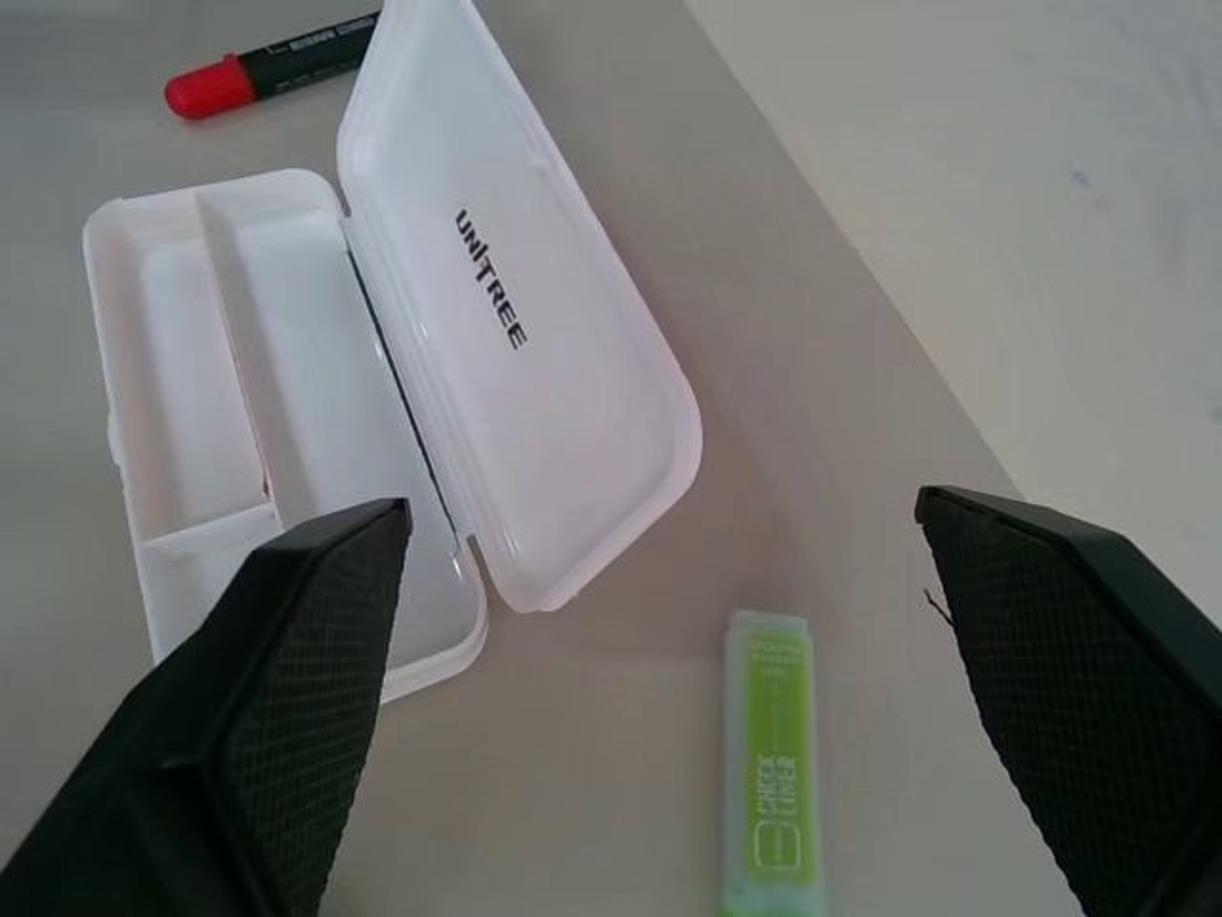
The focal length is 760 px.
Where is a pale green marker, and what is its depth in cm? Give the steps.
Pixel: (770, 789)
Endpoints: (722, 764), (816, 764)
Size in pixels = 816 − 722 = 94 px
Physical size ≈ 2.5 cm
Depth = focal length × physical size ÷ size in pixels = 760 × 2.5 ÷ 94 = 20.2 cm
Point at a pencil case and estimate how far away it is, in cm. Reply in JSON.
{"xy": [514, 362], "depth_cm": 20.5}
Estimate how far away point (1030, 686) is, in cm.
7.6
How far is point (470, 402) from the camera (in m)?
0.225
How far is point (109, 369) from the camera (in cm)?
23.4
